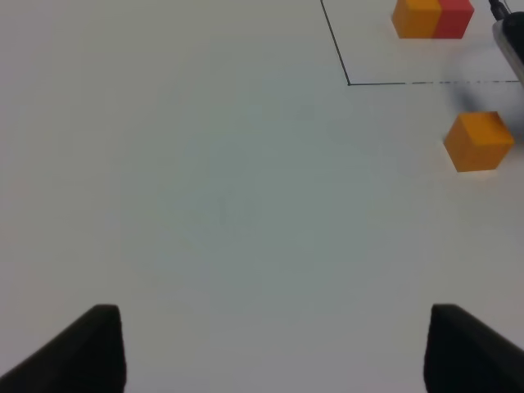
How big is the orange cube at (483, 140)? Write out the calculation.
True span ≈ 5.1 cm
Edge pixels: (444, 143), (513, 139)
Span in pixels = sqrt((513 - 444)^2 + (143 - 139)^2) = 69 px
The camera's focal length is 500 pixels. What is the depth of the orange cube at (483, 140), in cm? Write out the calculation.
Distance from the camera = focal length * true span / span in pixels = 500 * 5.1 / 69 = 37.0 cm
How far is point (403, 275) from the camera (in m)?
0.322
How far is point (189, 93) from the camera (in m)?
0.436
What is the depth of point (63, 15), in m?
0.510
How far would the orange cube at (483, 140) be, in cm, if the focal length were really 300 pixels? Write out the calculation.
Distance from the camera = focal length * true span / span in pixels = 300 * 5.1 / 69 = 22.2 cm
